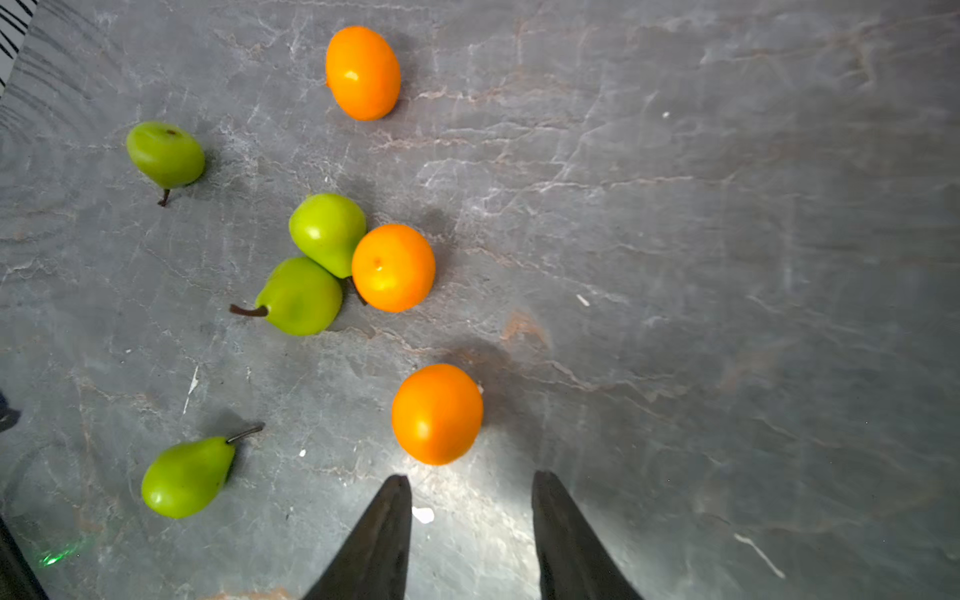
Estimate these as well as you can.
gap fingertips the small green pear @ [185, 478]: 14 centimetres
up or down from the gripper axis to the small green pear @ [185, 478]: down
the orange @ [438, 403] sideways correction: left by 1 centimetre
